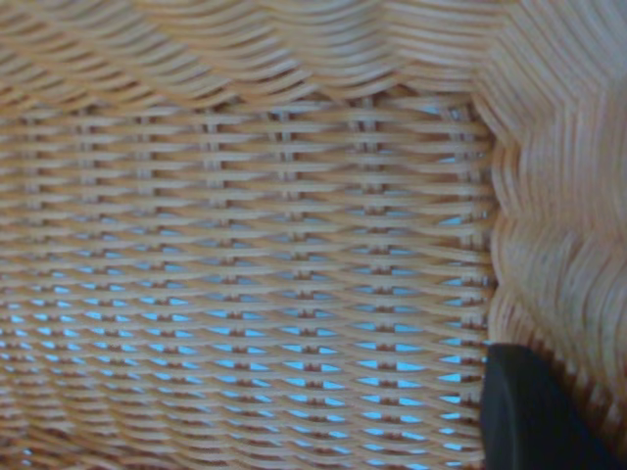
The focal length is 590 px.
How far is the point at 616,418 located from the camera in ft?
0.314

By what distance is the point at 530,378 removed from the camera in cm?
10.8

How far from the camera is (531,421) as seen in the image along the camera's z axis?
9.4 cm

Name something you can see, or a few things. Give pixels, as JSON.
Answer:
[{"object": "wicker wall", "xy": [275, 265]}]

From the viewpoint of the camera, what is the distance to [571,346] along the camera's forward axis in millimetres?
109

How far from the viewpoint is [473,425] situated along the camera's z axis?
18.0 cm

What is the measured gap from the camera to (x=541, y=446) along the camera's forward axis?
88 millimetres
